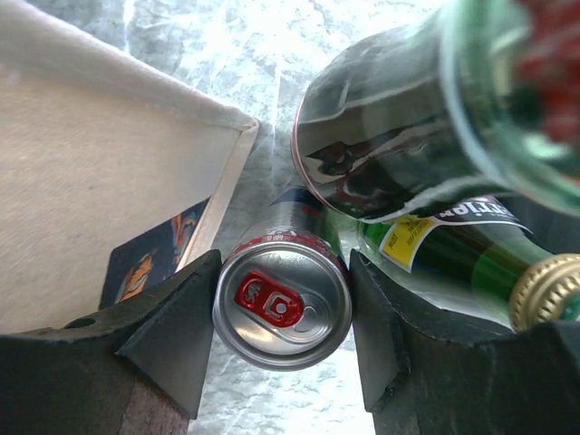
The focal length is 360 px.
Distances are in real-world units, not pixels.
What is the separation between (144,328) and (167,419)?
30mm

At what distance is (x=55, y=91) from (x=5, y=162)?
15 millimetres

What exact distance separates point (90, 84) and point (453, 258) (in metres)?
0.119

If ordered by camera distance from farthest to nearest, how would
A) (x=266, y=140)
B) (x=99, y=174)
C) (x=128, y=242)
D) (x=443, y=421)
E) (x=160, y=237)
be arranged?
1. (x=266, y=140)
2. (x=160, y=237)
3. (x=128, y=242)
4. (x=99, y=174)
5. (x=443, y=421)

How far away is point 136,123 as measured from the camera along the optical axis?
97mm

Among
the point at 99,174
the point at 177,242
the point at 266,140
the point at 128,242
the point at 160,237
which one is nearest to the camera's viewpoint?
the point at 99,174

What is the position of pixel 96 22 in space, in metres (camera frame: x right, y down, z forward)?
(-0.139, -0.134, 0.244)

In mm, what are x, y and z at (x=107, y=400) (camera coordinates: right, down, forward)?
(-35, 34, 64)

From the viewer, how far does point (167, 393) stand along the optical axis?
88 millimetres

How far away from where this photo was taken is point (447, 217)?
0.135m

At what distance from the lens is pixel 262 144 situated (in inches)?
10.06

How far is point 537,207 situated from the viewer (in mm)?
238

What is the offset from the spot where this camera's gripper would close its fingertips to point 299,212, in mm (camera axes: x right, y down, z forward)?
(6, -20, 24)

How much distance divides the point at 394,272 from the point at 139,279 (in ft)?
0.355

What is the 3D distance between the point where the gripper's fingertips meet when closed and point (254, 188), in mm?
120

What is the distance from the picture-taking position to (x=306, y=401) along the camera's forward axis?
0.928ft

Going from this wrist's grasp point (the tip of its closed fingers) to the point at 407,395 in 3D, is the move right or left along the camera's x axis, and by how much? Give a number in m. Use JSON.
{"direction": "right", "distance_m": 0.027}

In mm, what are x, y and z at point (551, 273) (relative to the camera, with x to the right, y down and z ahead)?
(61, 14, 85)

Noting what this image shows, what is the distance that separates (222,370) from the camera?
0.280 meters

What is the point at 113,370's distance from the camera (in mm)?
64

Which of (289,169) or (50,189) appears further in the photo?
(289,169)

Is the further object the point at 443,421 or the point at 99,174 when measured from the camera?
the point at 99,174

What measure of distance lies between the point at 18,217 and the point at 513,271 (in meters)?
0.117

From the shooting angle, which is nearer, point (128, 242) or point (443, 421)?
point (443, 421)

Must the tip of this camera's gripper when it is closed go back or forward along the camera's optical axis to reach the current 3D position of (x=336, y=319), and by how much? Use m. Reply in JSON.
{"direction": "back", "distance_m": 0.023}

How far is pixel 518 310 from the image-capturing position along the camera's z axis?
0.089 m

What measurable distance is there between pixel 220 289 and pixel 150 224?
0.118ft
